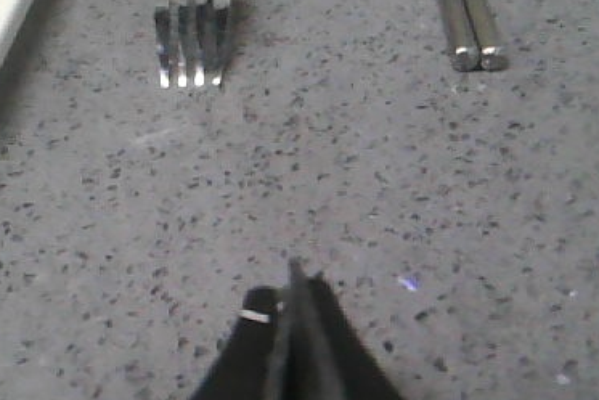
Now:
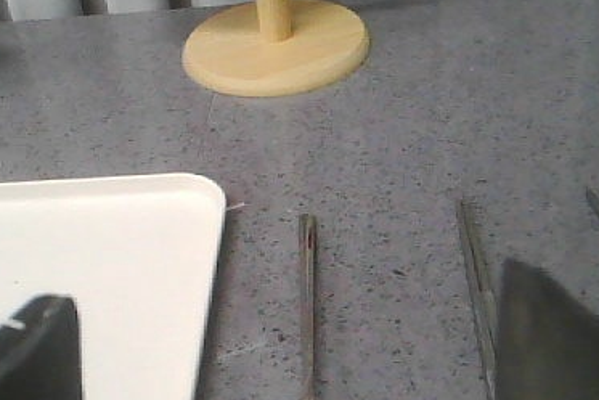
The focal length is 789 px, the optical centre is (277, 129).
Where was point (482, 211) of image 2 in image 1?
out of view
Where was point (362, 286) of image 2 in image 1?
out of view
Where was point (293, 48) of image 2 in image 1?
out of view
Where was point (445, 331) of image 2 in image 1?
out of view
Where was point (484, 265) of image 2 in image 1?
out of view
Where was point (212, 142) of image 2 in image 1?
out of view
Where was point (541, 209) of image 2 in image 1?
out of view
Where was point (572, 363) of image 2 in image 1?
on the gripper
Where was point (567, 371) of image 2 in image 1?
on the gripper
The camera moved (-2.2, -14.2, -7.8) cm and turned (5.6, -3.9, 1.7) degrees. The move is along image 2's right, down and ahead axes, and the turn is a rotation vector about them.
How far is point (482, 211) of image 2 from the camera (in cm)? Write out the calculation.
Match in image 1: out of view, so can't triangulate
Depth by eye ≈ 44.1 cm
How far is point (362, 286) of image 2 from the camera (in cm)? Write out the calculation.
Match in image 1: out of view, so can't triangulate
Depth by eye ≈ 40.4 cm
